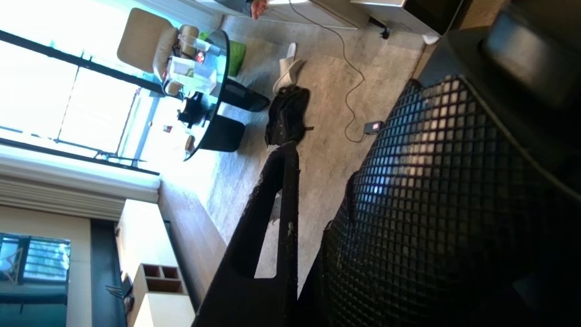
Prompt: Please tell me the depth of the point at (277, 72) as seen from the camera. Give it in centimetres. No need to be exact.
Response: Close to 285 centimetres.

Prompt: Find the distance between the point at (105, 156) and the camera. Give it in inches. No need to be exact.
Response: 201 inches, roughly.

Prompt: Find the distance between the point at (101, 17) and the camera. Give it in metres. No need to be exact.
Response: The point at (101, 17) sits about 4.30 metres away.

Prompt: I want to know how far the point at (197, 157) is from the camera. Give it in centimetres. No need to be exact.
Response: About 381 centimetres.

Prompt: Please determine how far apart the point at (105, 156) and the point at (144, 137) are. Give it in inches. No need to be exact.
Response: Looks like 21 inches.

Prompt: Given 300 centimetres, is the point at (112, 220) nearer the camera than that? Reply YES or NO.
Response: NO

